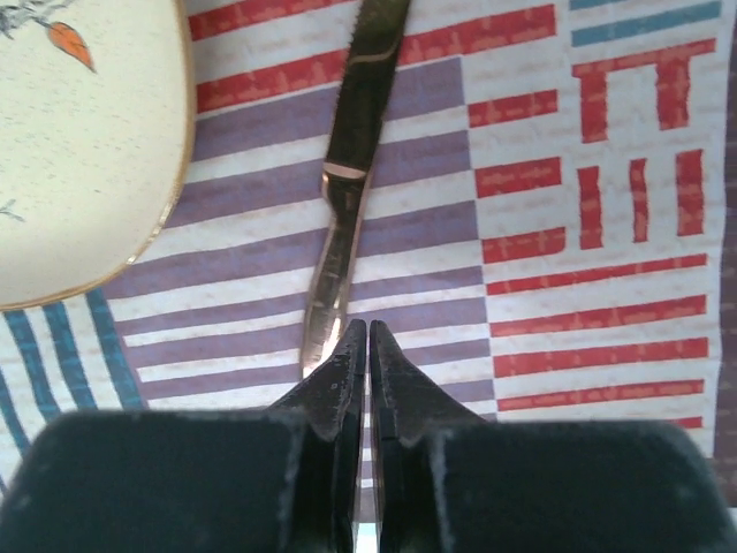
Question: How far back from the lens is the point at 536,68? No need to be exact.
Answer: approximately 16 cm

Question: Camera-wise, the point at 699,434 or the point at 282,46, which is closer?
Answer: the point at 282,46

Question: Guess how far the point at 321,202 is from the lens. No need to be exact.
Answer: approximately 18 cm

Question: Estimate the real-world distance between the point at 141,19 and the point at 321,202. No need to be exact.
Answer: approximately 9 cm

Question: In this picture, how far from the camera is the point at 57,290? No need to be exact.
Answer: approximately 17 cm

Question: How far is the point at 141,19 from me, looking through this camera? No need to be exact.
Answer: approximately 16 cm

Question: How far into the scene is the point at 597,304, counting from the camera? No need to be exact.
Answer: approximately 18 cm

